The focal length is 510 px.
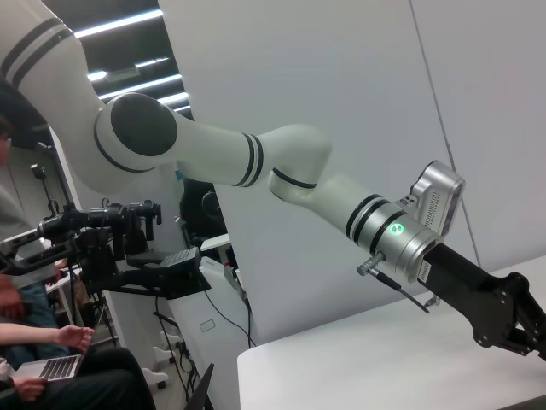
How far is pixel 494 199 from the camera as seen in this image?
90.3 centimetres

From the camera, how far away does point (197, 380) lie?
197.3cm

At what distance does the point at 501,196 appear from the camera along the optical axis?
2.964 ft

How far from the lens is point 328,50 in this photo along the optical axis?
34.03 inches

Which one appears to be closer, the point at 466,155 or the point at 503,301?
the point at 503,301

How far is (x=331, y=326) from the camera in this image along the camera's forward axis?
855mm

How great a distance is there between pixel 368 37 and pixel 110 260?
111.7cm

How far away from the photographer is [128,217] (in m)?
1.828

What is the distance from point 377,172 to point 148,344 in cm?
322.5

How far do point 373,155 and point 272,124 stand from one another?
18.0 centimetres

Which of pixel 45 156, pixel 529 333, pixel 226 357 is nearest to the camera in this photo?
pixel 529 333

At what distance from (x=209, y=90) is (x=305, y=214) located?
264 mm

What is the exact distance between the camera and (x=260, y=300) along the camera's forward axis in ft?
2.915

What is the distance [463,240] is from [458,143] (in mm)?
169

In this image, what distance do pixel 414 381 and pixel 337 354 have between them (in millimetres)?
163

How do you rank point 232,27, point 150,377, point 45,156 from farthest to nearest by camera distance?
point 45,156 > point 150,377 > point 232,27

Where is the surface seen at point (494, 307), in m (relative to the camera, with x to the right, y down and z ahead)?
(0.200, 0.092, 0.484)

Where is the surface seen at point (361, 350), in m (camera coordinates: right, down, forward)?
(0.113, 0.196, 0.711)

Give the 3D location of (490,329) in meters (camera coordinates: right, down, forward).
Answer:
(0.201, 0.115, 0.493)

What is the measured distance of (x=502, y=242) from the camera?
911 mm

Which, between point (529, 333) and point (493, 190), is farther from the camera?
point (493, 190)

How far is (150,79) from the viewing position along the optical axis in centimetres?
588.8

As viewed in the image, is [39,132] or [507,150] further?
[39,132]
